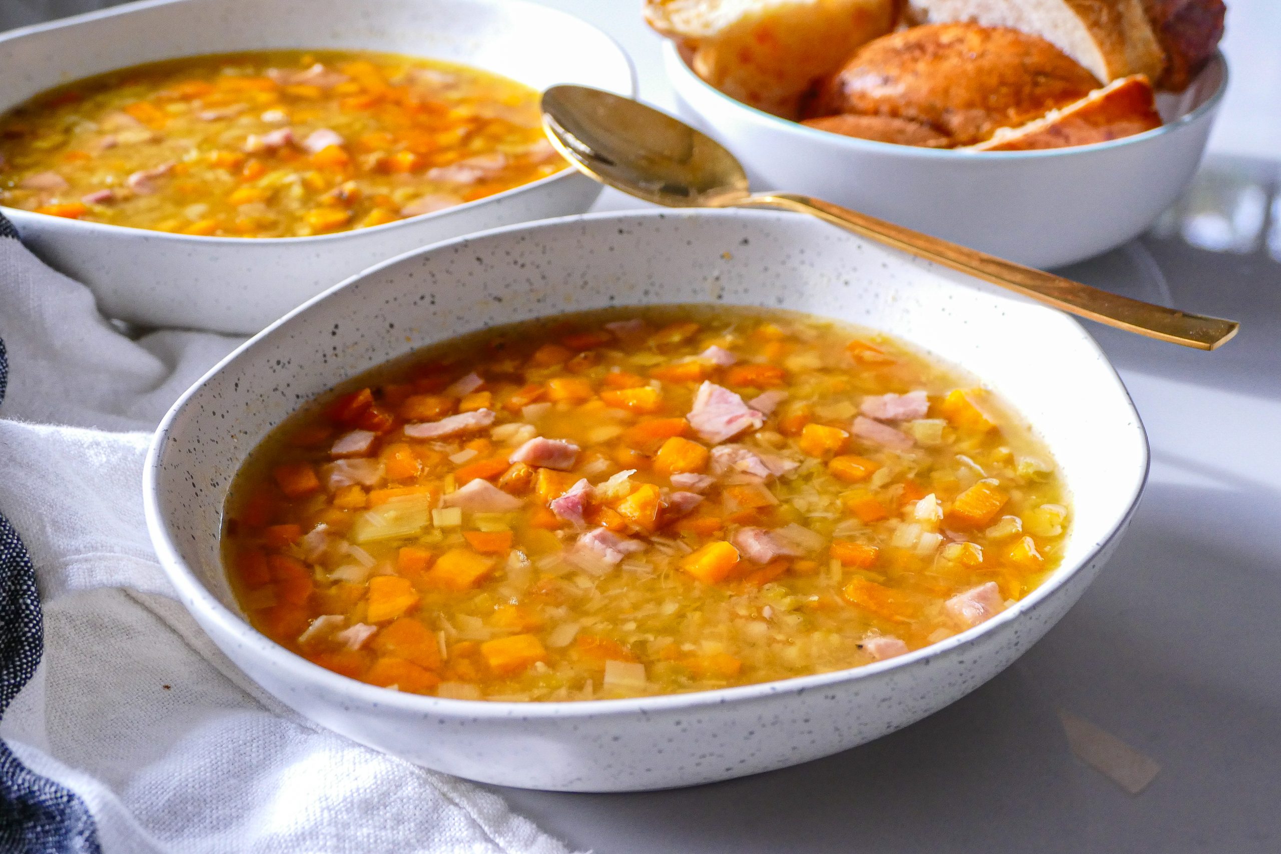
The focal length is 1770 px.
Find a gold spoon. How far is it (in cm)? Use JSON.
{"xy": [723, 183], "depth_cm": 47.1}
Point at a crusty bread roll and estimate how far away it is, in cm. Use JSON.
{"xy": [956, 79], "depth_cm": 47.8}
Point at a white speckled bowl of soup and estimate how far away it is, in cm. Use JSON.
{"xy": [644, 496], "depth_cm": 37.6}
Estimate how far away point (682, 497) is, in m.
0.379
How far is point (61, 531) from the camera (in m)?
0.370
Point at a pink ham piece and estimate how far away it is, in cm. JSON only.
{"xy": [450, 425], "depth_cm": 40.5}
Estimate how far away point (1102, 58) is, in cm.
48.3
